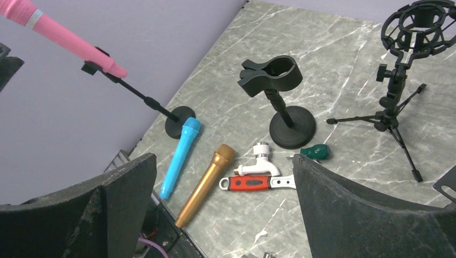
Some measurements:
Q: Is the pink microphone at (x=58, y=38) right of the gripper or left of it? Answer 'None' if you can't see it.
A: left
